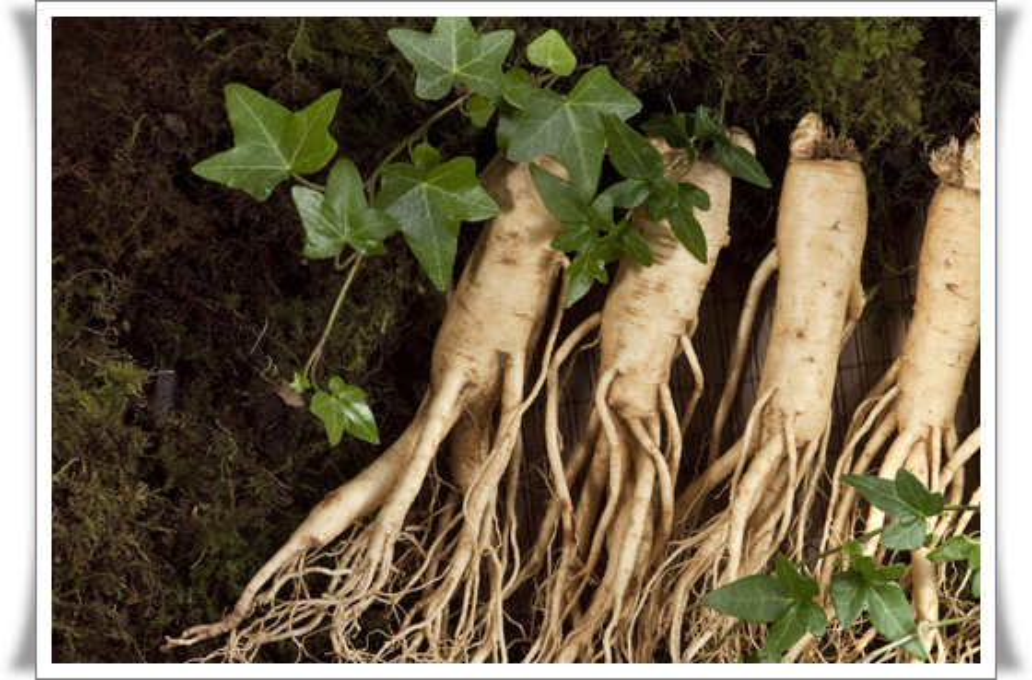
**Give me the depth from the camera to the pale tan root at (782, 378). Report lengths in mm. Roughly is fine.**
643

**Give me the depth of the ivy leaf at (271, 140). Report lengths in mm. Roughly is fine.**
569

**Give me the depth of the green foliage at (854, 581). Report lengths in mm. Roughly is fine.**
598

